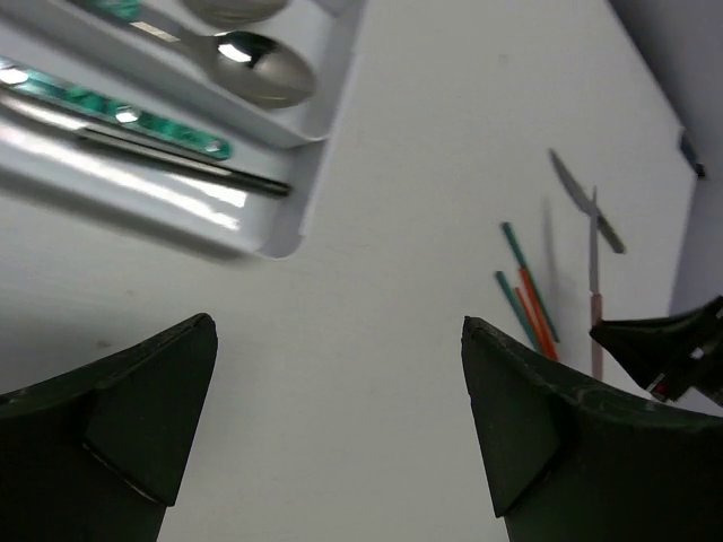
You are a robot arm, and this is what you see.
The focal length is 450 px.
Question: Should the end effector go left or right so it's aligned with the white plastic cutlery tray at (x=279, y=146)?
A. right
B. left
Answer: B

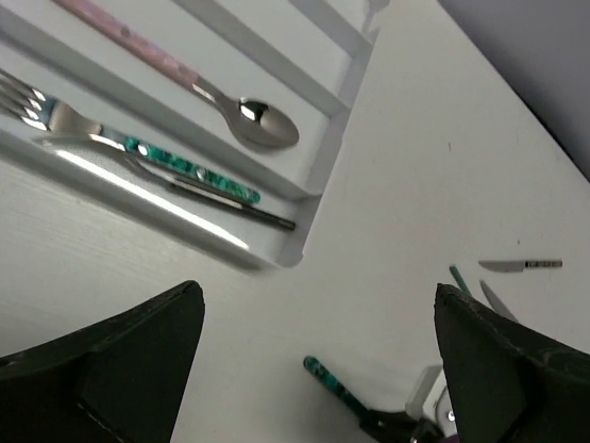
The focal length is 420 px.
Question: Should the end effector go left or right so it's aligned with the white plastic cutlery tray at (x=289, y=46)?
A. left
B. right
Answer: A

